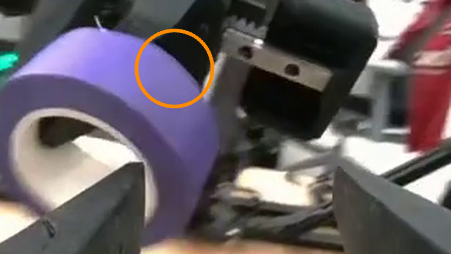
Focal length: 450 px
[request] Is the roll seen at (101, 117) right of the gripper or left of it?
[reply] left
